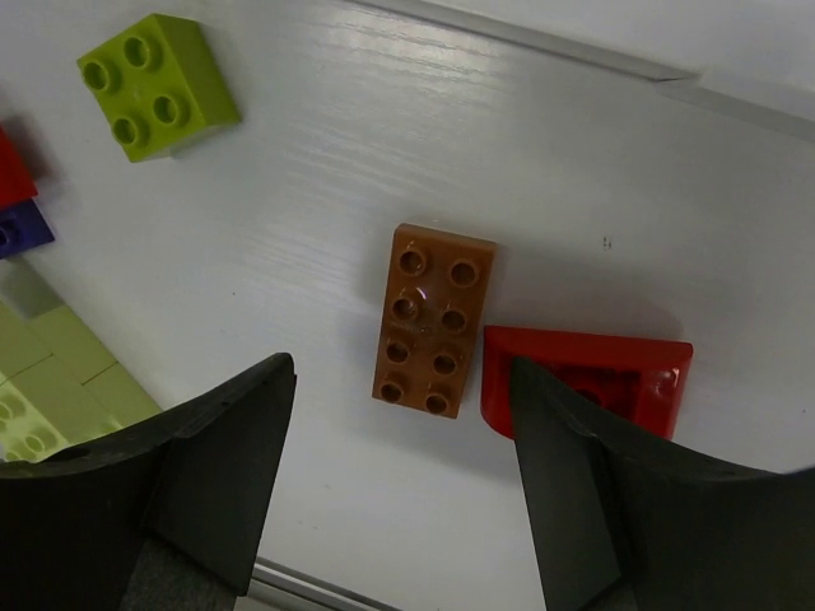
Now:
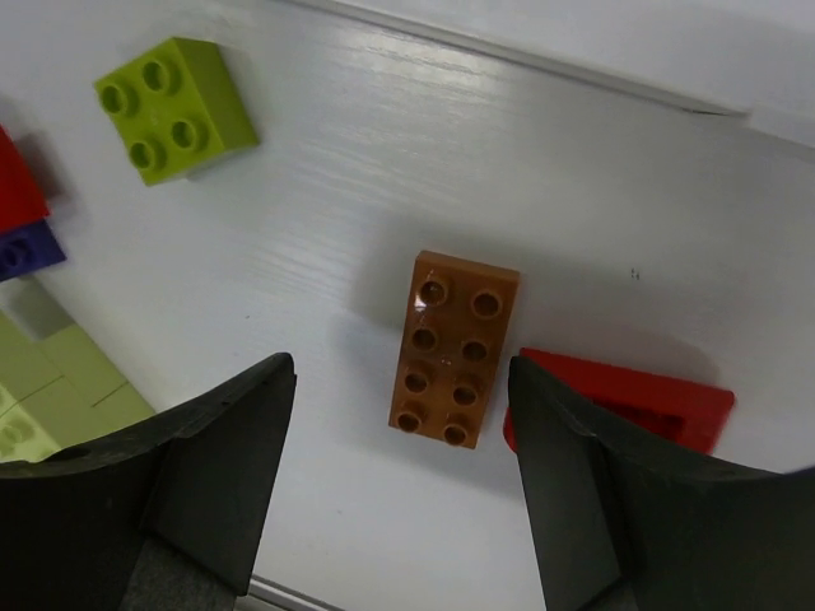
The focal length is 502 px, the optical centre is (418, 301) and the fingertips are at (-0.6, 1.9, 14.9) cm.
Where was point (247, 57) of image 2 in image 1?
[228, 35]
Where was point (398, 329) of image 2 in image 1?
[379, 301]
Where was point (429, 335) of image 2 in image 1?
[409, 305]
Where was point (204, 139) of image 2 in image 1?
[186, 114]
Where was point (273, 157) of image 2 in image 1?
[255, 134]
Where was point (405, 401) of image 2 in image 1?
[388, 372]
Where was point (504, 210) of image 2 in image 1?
[481, 183]
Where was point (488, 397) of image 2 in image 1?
[468, 367]
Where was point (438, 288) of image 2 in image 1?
[417, 258]
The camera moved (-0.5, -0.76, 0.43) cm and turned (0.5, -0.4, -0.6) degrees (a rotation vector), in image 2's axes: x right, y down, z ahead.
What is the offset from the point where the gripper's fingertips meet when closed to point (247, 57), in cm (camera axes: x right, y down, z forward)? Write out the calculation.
In image 1: (228, 35)
Lens distortion: small
With the camera's turn undone = (228, 35) rotated by (-0.5, 0.4, 0.6) degrees = (236, 39)
Shift in y = 39 − 57 = -18 px
Pixels from centre = 39 − 301 = -262 px
Depth = (focal length × move down − pixels from centre × move ahead) ÷ shift = (502 × (-0.76) − (-262) × 0.43) ÷ (-18) = (-381.52 − (-112.66)) ÷ (-18) = -268.86 ÷ (-18) = 14.9 cm
Right of the camera = (x − centre x) × depth ÷ focal length = (247 − 418) × 14.9 ÷ 502 = -5.1 cm
Down from the camera = (y − centre y) × depth ÷ focal length = (57 − 301) × 14.9 ÷ 502 = -7.2 cm
From the fingertips = (right, down, depth) − fingertips = (-5.1, -7.2, 14.9) − (-0.6, 1.9, 14.9) = (-4.5, -9.1, 0.0) cm
Between the fingers? no
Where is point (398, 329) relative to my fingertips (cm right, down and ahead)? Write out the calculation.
In image 1: (379, 301)
Lens distortion: small
With the camera's turn undone = (379, 301) rotated by (-0.5, 0.4, 0.6) degrees = (383, 305)
Shift in y = 305 − 329 = -24 px
Pixels from centre = 305 − 301 = 4 px
Depth = (focal length × move down − pixels from centre × move ahead) ÷ shift = (502 × (-0.76) − 4 × 0.43) ÷ (-24) = (-381.52 − 1.72) ÷ (-24) = -383.24 ÷ (-24) = 16.0 cm
Right of the camera = (x − centre x) × depth ÷ focal length = (398 − 418) × 16.0 ÷ 502 = -0.6 cm
Down from the camera = (y − centre y) × depth ÷ focal length = (329 − 301) × 16.0 ÷ 502 = 0.9 cm
From the fingertips = (right, down, depth) − fingertips = (-0.6, 0.9, 16.0) − (-0.6, 1.9, 14.9) = (0.0, -1.0, 1.1) cm
Between the fingers? maybe
